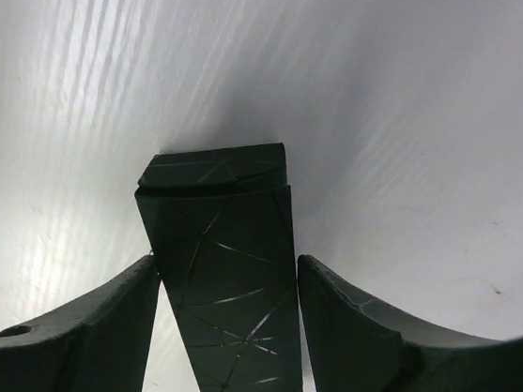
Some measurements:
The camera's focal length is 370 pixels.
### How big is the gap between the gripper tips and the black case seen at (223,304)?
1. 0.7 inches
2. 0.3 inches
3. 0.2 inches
1

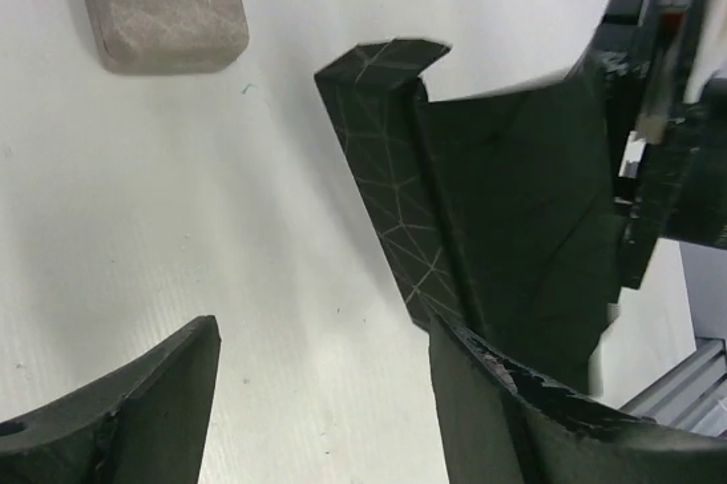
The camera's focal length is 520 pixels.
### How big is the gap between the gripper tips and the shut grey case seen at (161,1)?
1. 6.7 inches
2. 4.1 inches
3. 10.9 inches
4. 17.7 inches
1

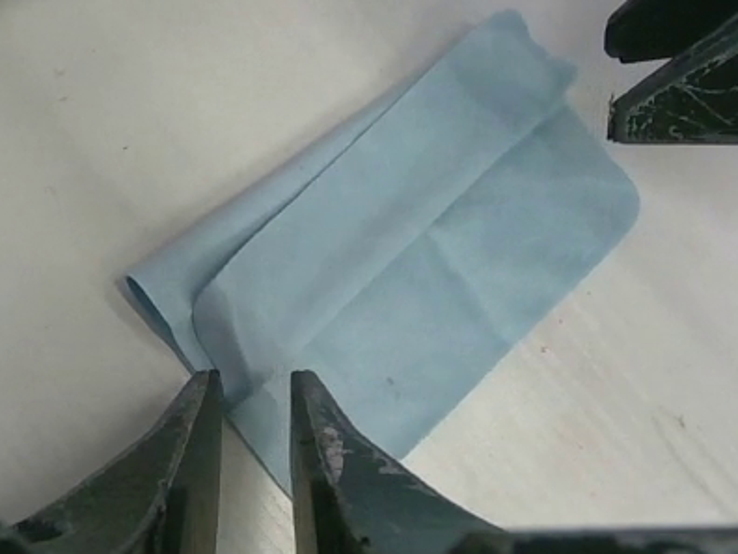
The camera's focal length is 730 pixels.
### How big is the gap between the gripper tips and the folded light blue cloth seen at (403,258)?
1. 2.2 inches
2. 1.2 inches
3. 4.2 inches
1

